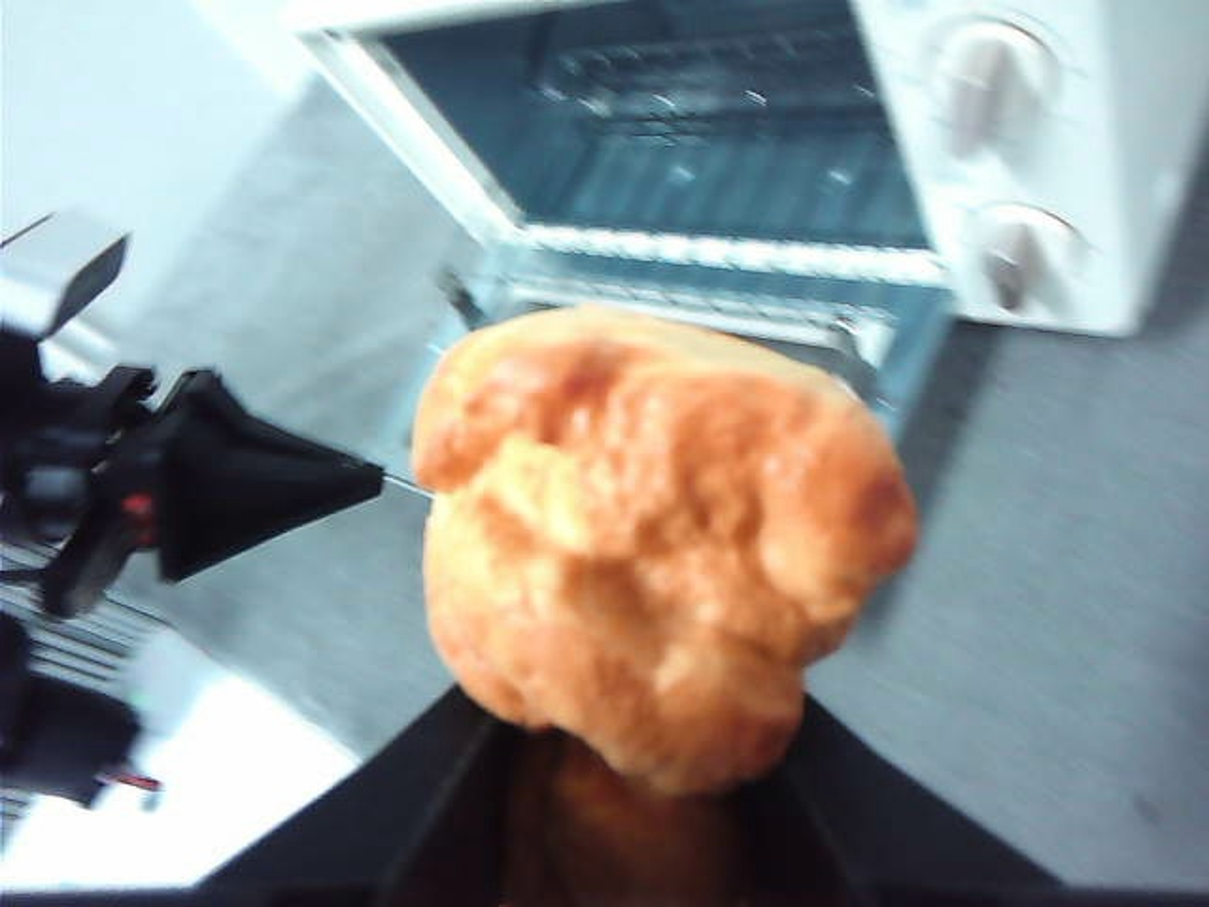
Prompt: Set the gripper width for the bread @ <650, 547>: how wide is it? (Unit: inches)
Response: ~1.8 inches

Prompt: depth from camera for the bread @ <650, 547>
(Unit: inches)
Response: ~3.0 inches

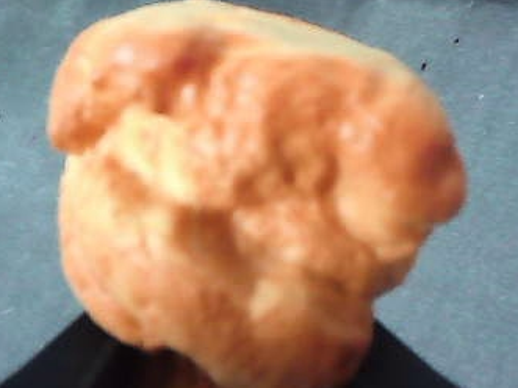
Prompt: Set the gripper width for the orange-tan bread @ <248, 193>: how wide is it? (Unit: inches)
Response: ~1.8 inches

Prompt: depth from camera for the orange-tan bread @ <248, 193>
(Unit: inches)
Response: ~3.0 inches

